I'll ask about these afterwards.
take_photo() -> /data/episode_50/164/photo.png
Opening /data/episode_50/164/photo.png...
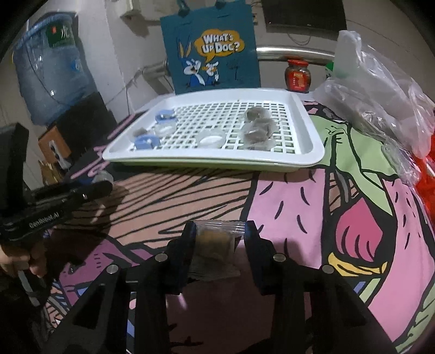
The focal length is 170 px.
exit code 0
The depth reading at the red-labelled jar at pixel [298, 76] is 36.9 cm.
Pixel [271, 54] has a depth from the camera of 39.0 cm.
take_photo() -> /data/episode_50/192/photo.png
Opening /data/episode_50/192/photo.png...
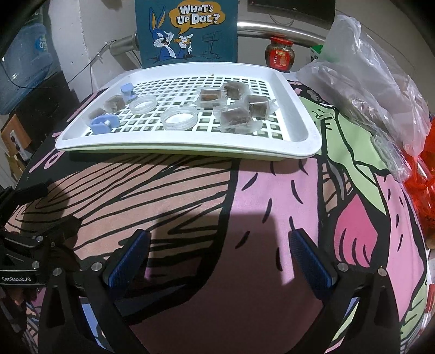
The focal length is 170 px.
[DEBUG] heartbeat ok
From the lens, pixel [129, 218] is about 12.1 cm away.
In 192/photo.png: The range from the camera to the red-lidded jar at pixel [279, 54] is 32.6 cm.
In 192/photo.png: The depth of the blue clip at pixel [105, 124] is 15.6 cm.
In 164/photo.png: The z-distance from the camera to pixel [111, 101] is 49.2 cm.
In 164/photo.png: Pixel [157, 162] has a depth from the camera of 18.8 cm.
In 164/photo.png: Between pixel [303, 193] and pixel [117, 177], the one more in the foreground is pixel [303, 193].
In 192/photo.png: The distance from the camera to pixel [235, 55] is 32.9 cm.
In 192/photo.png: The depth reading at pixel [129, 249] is 8.0 cm.
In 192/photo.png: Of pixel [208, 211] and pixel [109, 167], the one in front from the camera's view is pixel [208, 211].
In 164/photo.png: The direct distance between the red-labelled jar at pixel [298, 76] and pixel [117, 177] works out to 50.8 cm.
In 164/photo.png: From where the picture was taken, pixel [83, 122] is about 37.9 cm away.
